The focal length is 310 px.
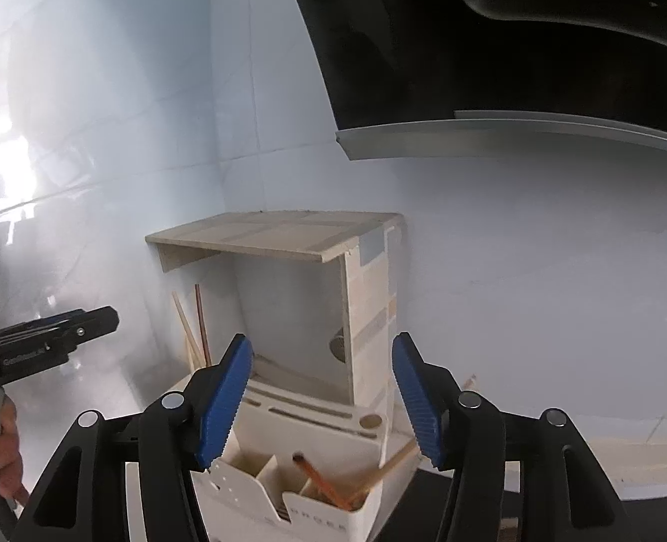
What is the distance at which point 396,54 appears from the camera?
17.0 cm

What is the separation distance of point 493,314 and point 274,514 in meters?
0.313

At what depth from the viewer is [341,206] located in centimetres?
35.3

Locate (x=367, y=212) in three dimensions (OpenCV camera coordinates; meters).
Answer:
(0.037, -0.063, 0.331)

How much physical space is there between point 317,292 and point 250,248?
0.616 ft

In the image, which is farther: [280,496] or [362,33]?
[280,496]

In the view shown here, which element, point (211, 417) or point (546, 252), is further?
point (546, 252)

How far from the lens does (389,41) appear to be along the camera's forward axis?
0.165 meters

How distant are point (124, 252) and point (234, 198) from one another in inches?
7.33

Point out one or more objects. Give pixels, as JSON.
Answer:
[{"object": "cream utensil holder", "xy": [323, 501]}, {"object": "wooden shelf", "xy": [278, 233]}]

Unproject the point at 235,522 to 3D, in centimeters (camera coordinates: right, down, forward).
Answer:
(-11.3, 29.8, 25.9)

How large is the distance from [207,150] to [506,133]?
0.413m

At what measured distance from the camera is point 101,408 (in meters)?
0.305

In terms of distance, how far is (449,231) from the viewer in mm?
294

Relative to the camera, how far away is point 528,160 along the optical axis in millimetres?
228

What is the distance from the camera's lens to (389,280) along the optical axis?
305mm

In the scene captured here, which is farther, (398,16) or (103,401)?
(103,401)

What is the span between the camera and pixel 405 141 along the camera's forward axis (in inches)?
8.17
